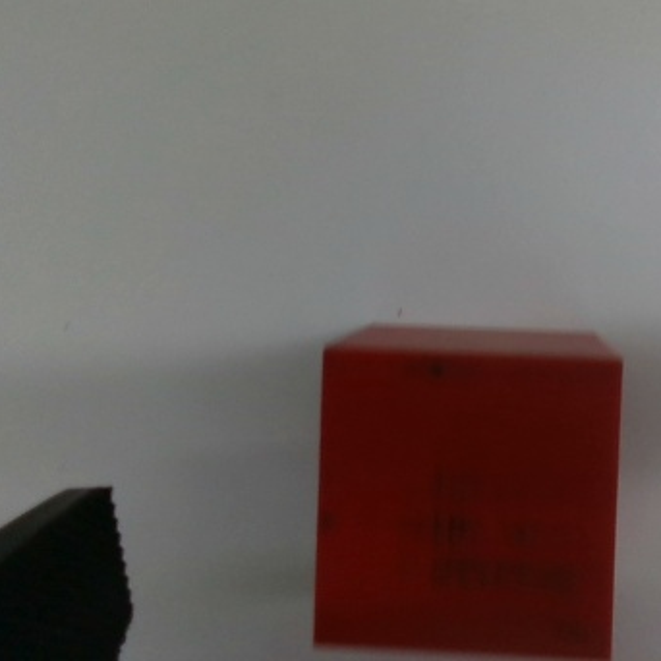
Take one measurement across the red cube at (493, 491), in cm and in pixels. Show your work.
True size ≈ 5.2 cm
Endpoints: (319, 485), (616, 496)
Size in the image = √((616 − 319)² + (496 − 485)²) = 297 px
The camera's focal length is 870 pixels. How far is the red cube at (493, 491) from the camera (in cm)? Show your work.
Depth = focal length × true size / size in the image = 870 × 5.2 / 297 = 15.2 cm
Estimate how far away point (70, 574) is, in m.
0.104
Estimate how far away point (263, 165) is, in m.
0.201
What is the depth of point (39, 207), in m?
0.207
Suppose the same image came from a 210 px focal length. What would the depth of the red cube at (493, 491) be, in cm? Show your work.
Depth = focal length × true size / size in the image = 210 × 5.2 / 297 = 3.7 cm
